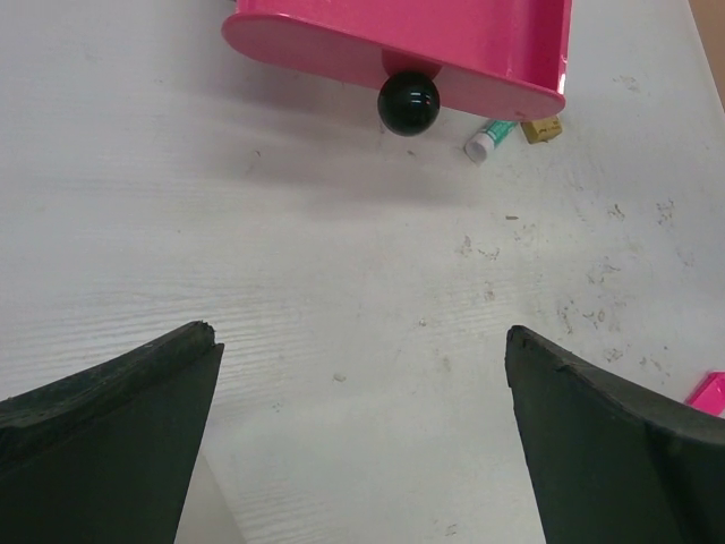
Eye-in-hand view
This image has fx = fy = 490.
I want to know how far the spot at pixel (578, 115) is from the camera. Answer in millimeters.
456
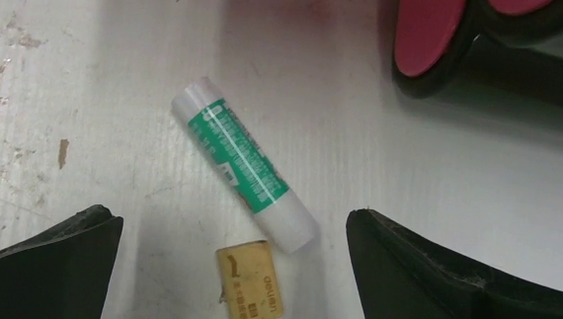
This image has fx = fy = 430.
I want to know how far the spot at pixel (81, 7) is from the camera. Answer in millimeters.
184
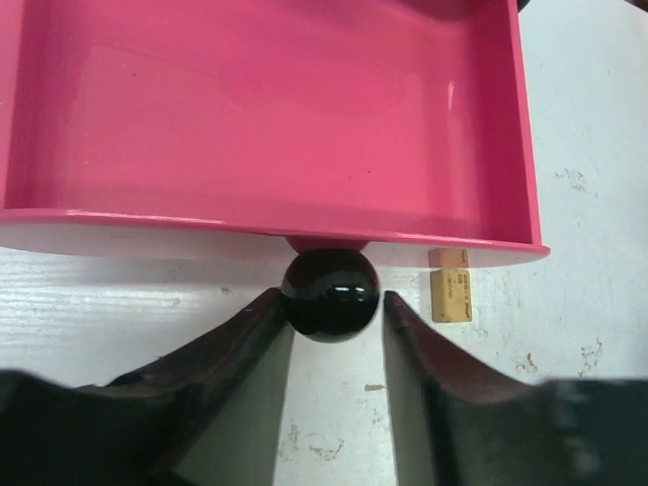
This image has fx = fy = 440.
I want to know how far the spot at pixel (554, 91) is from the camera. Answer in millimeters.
354
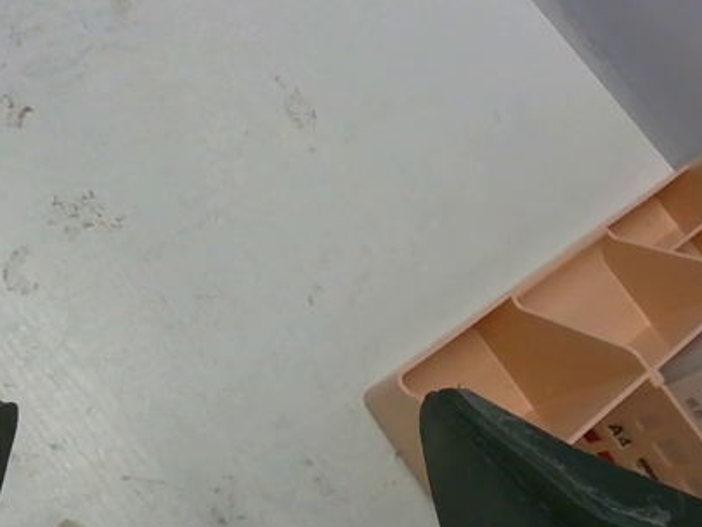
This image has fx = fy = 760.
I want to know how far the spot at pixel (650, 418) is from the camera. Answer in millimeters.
370
